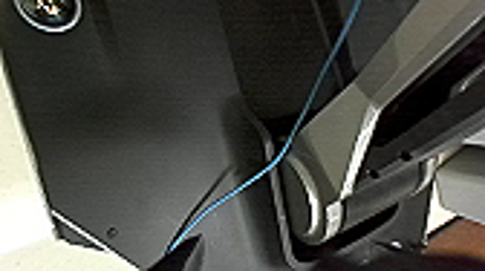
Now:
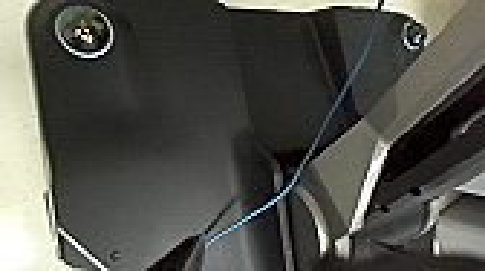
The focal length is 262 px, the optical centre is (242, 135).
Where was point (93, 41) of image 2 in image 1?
[59, 13]
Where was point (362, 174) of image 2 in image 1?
[353, 138]
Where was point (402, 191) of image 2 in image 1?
[394, 156]
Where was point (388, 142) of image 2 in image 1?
[379, 107]
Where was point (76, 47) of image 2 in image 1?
[41, 21]
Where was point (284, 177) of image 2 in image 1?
[275, 145]
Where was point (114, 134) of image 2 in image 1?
[95, 113]
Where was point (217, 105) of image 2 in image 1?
[203, 74]
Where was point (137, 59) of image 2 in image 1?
[110, 29]
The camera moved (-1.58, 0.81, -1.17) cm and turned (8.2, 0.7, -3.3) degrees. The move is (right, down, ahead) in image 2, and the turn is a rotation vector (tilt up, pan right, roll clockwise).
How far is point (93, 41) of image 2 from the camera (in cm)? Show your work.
Match in image 1: (59, 13)
Lens distortion: small
With the camera's turn undone = (59, 13) rotated by (-8.2, -0.7, 3.3) degrees = (71, 46)
Parallax in x = 71 - 93 = -22 px
Pixels from centre = 71 - 242 = -171 px
Depth = (focal length * move right - pixels from centre * move ahead) / parallax = (262 * (-1.58) - (-171) * (-1.17)) / (-22) = (-413.96 - 200.07) / (-22) = -614.03 / (-22) = 27.9 cm
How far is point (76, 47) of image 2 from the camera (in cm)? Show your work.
Match in image 1: (41, 21)
Lens distortion: small
With the camera's turn undone = (41, 21) rotated by (-8.2, -0.7, 3.3) degrees = (52, 52)
Parallax in x = 52 - 76 = -24 px
Pixels from centre = 52 - 242 = -190 px
Depth = (focal length * move right - pixels from centre * move ahead) / parallax = (262 * (-1.58) - (-190) * (-1.17)) / (-24) = (-413.96 - 222.3) / (-24) = -636.26 / (-24) = 26.5 cm
